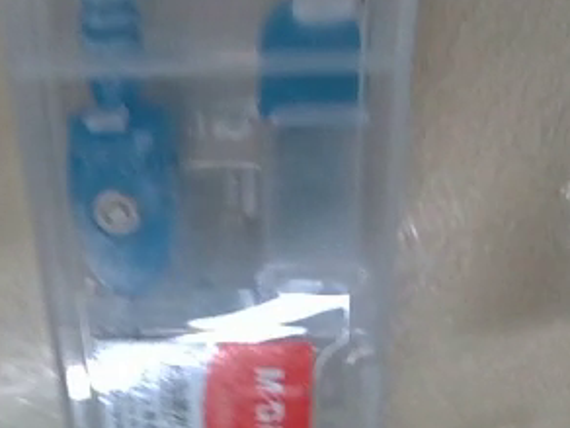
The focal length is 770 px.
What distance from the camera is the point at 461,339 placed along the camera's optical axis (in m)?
0.110

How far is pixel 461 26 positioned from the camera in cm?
9.0

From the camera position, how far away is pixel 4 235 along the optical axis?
0.100 meters

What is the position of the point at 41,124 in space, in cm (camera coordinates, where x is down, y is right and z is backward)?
(-1.1, -3.1, -9.3)

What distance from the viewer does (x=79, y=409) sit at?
0.376 feet

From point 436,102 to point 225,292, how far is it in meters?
0.037

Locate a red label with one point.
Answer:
(219,360)

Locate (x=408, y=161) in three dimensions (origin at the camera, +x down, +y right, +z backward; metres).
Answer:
(-0.006, 0.015, -0.097)

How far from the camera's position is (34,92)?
0.091 metres

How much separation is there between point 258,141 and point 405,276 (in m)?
0.028

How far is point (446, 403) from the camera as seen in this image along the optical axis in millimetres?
116

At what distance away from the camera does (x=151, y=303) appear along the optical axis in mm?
104

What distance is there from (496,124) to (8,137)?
0.060 m

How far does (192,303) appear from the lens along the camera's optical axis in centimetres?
10.4

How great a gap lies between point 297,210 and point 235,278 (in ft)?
0.043
